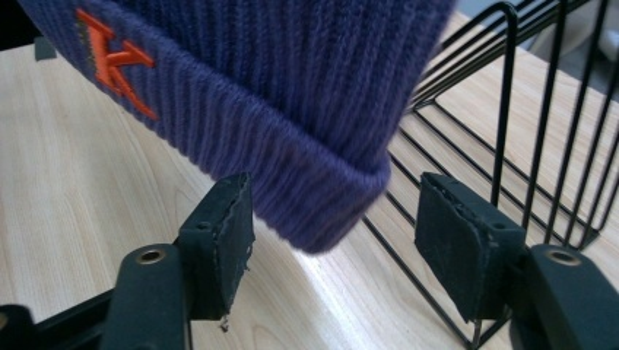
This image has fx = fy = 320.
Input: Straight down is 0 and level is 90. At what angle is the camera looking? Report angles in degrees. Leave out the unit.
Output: 36
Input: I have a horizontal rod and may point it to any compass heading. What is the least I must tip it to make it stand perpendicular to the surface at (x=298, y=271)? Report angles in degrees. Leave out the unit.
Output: 90
